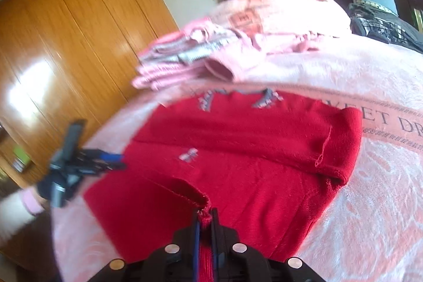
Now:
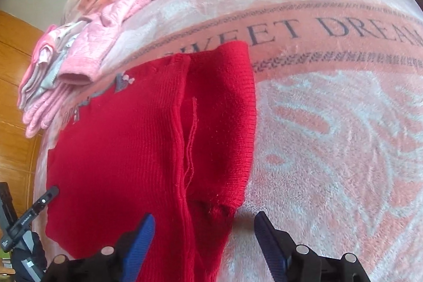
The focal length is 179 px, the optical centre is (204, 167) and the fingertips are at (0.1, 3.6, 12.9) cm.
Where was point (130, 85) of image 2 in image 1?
[278, 101]
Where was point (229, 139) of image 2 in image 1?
[346, 153]
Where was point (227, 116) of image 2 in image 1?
[347, 142]
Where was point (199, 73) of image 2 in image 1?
[333, 115]
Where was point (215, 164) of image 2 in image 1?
[336, 160]
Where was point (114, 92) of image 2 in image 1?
[262, 98]
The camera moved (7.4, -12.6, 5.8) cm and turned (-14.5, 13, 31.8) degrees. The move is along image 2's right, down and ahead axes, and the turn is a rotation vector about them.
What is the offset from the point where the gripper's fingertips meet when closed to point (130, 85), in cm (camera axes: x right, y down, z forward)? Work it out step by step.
Match in image 1: (278, 101)
Lens distortion: too large to triangulate
Depth by eye ~ 21.7 cm
Right of the camera ~ -10.4 cm
Down from the camera ~ -11.4 cm
Offset = (right, down, depth) - fingertips = (-10.4, -11.4, 21.7) - (0.1, 3.6, 12.9) = (-10.5, -15.0, 8.8) cm
Between the fingers? no
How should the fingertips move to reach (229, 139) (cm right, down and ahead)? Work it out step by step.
Match in image 1: (346, 153)
Lens distortion: too large to triangulate
Depth by eye ~ 12.8 cm
Right of the camera = (x - centre x) * depth / focal length = (229 - 204) * 12.8 / 179 = 1.8 cm
Down from the camera = (y - centre y) * depth / focal length = (139 - 167) * 12.8 / 179 = -2.0 cm
Offset = (right, down, depth) - fingertips = (1.8, -2.0, 12.8) - (0.1, 3.6, 12.9) = (1.7, -5.6, -0.1) cm
Between the fingers? no
